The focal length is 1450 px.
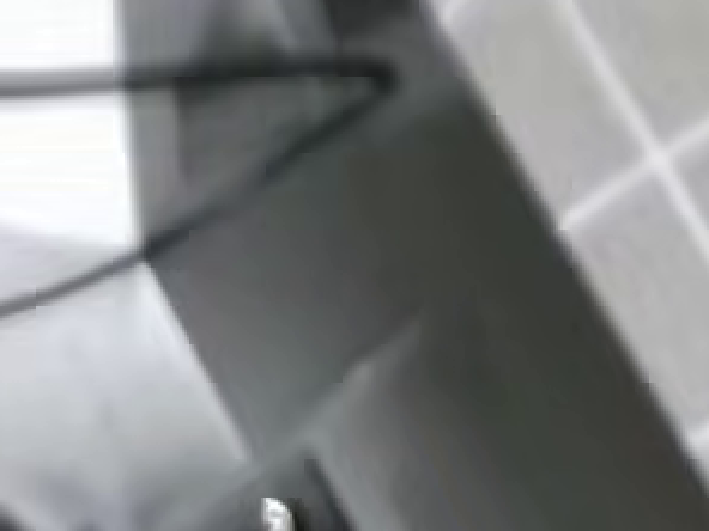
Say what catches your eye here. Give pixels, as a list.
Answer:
- thin wire (123,77)

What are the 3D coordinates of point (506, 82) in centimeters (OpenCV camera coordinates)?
(3.2, -3.9, 31.9)

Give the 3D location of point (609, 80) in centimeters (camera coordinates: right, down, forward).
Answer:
(5.1, -3.7, 30.5)

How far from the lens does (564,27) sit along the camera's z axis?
1.004 ft

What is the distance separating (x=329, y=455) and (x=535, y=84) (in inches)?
4.39

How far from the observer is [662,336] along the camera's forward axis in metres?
0.311

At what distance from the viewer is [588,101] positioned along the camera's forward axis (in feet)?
1.013

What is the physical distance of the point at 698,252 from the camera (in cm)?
30.2

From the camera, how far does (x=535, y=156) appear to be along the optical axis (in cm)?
32.0

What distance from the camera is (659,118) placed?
300 millimetres

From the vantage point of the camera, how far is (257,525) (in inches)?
14.63

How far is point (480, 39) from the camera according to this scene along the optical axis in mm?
319
